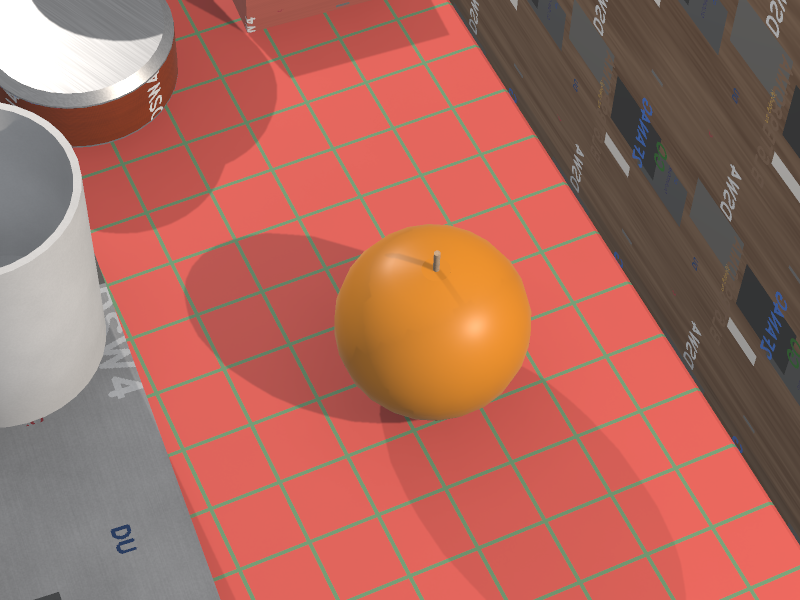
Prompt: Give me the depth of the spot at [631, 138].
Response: about 134.3 centimeters

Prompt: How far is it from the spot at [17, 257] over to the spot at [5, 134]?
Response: about 8.0 centimeters

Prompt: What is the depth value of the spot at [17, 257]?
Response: about 85.8 centimeters

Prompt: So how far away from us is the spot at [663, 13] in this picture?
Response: about 123.4 centimeters

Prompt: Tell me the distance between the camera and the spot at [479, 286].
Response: about 78.0 centimeters

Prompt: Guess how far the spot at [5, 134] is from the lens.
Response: about 79.3 centimeters

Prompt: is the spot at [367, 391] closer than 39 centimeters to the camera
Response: no

